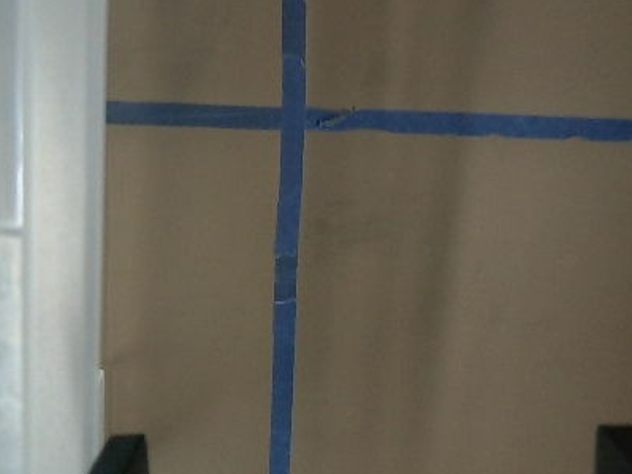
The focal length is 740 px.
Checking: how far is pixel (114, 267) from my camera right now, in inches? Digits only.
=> 13
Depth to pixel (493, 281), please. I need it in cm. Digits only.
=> 34
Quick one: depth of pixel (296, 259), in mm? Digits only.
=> 330
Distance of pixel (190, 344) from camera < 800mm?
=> Yes.
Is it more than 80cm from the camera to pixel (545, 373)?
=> No.
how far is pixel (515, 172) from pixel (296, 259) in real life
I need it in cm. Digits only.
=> 10
